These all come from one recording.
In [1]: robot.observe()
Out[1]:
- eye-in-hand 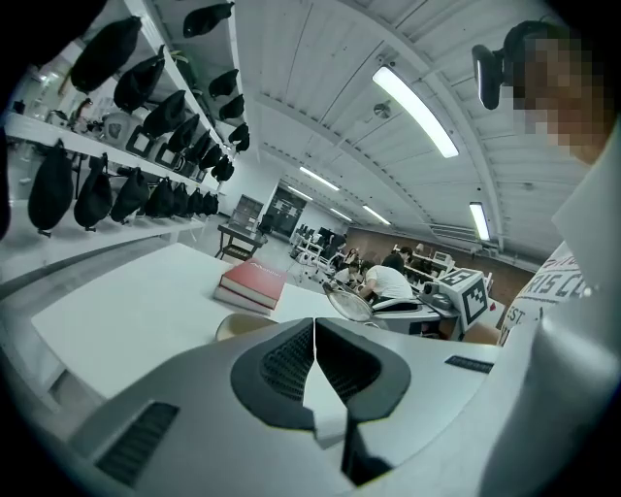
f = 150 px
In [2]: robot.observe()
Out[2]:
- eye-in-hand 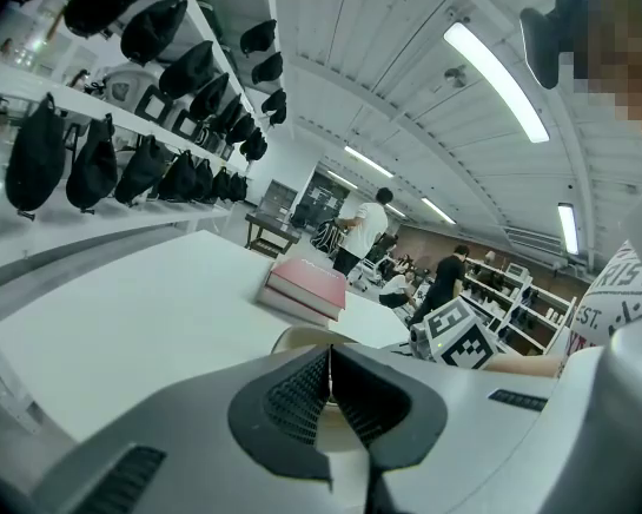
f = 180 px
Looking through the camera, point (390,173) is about 343 cm away.
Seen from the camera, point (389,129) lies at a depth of 256 cm.
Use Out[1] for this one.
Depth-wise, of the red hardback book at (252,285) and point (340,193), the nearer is the red hardback book at (252,285).
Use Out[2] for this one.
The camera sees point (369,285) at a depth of 411 cm.
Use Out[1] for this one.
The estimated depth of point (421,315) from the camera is 16 cm.
